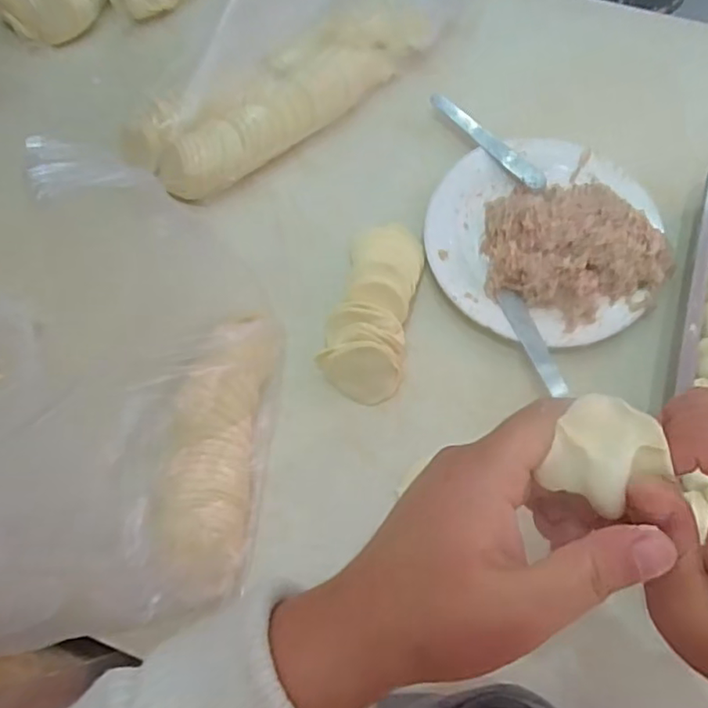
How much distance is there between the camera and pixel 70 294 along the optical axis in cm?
53.6

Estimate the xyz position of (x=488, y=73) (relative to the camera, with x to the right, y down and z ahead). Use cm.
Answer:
(15.6, -32.5, 63.6)

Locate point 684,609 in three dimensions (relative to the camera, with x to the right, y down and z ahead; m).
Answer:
(0.116, 0.088, 0.206)

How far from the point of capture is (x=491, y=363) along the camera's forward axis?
526 mm

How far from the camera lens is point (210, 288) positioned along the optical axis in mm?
542

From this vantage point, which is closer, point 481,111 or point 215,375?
point 215,375

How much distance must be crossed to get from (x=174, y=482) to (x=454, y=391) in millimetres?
241

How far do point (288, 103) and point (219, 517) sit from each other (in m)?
0.398

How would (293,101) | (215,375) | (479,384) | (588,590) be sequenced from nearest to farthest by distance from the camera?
(588,590)
(215,375)
(479,384)
(293,101)

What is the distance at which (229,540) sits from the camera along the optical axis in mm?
468

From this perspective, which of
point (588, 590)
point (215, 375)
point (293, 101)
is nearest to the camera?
point (588, 590)

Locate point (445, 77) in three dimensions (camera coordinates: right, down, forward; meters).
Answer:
(0.105, -0.319, 0.636)

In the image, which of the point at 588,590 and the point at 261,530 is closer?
the point at 588,590

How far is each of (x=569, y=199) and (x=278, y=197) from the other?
294 millimetres

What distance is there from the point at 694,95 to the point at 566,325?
1.086 ft

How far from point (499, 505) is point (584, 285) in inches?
14.12

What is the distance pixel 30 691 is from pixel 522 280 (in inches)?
18.29

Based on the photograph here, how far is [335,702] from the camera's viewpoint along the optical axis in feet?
0.713

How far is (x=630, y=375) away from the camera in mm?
514

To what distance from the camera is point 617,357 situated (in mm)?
517

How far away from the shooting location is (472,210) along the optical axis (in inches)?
22.34

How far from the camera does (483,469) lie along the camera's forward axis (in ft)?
0.695
